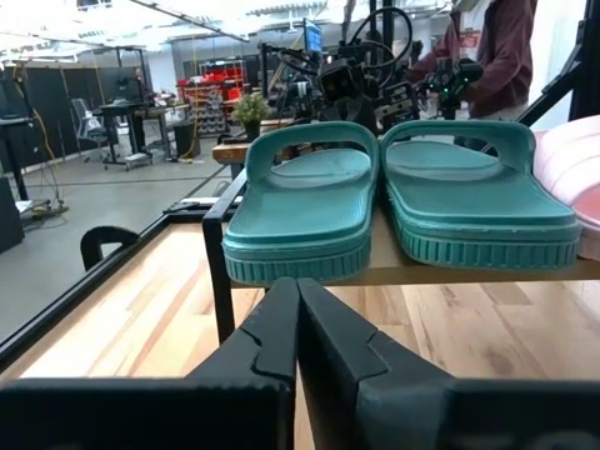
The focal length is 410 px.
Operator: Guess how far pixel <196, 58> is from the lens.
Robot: Around 521.3 centimeters.
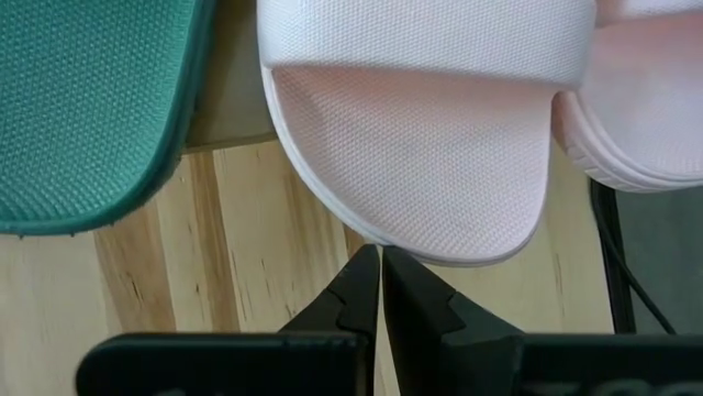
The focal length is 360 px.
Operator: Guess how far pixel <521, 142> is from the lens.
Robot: Around 11.2 centimeters.
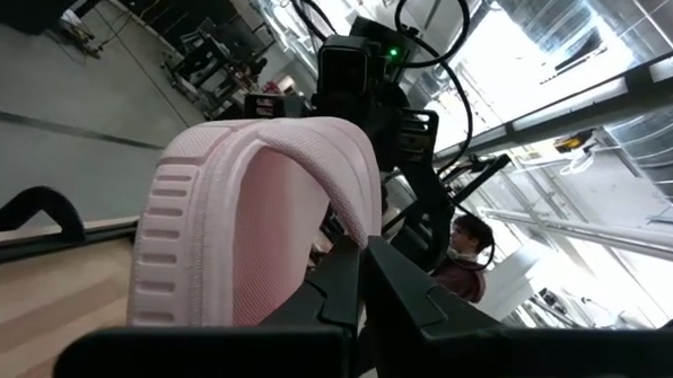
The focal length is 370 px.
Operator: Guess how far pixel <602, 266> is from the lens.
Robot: Around 363.6 centimeters.
